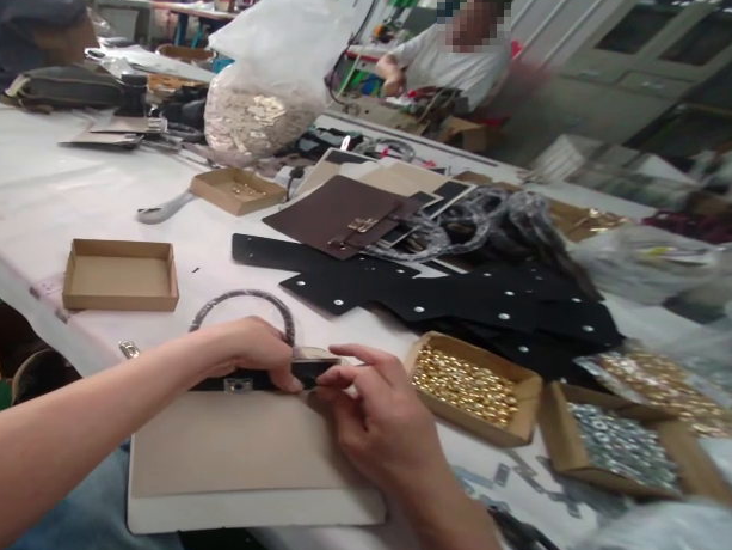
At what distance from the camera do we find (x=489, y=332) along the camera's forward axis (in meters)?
0.619

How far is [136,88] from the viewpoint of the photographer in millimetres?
966

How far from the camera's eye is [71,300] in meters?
0.373

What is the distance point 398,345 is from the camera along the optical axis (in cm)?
59.4

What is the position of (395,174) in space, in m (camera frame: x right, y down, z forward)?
(0.044, -0.258, 0.878)

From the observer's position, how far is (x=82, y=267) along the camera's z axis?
0.436 meters

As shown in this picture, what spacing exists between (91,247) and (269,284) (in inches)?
11.17

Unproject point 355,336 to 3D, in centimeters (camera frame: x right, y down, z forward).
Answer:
(-1.2, 11.4, 57.3)

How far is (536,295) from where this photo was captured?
70.5cm

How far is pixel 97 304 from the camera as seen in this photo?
389mm

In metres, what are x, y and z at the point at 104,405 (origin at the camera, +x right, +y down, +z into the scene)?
(-0.147, 0.106, 0.180)

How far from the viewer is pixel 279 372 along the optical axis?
368mm

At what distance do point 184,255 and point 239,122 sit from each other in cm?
56.4

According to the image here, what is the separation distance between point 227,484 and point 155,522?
0.249 ft

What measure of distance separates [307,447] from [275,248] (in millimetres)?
442

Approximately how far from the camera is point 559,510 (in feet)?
1.577
